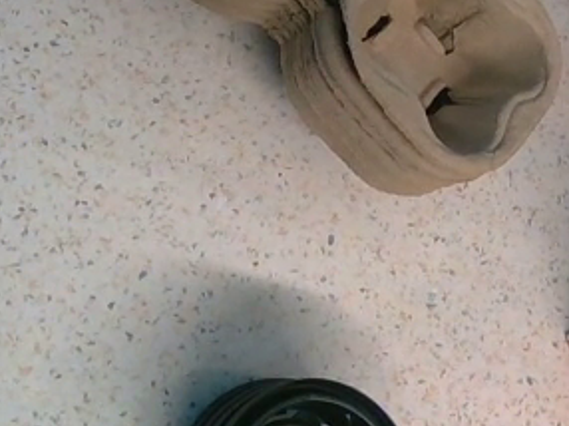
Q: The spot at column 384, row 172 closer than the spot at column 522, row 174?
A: Yep
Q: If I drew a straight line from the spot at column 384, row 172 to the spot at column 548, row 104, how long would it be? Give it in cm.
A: 8.1 centimetres
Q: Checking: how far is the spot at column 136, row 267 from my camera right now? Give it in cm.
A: 35.5 centimetres
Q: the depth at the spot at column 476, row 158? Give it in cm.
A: 32.0 centimetres
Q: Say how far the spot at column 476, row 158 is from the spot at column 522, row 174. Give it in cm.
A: 13.5 centimetres
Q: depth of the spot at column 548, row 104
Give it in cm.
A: 34.4 centimetres
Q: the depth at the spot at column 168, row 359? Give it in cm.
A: 35.5 centimetres
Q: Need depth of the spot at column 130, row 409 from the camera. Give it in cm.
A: 34.7 centimetres
